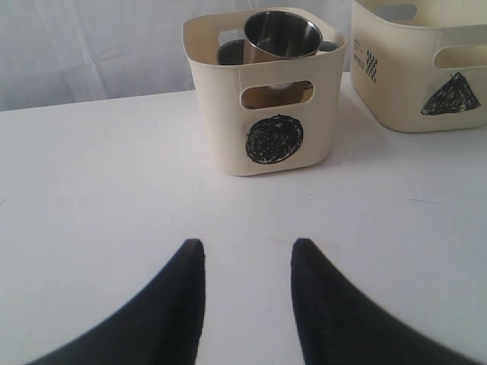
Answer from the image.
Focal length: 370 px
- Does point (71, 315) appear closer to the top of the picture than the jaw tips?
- No.
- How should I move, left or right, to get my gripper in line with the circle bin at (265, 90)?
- Going by the photo, right.
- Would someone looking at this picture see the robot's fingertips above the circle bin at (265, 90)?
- No.
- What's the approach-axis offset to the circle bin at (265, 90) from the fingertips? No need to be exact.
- I'd say 36 cm.
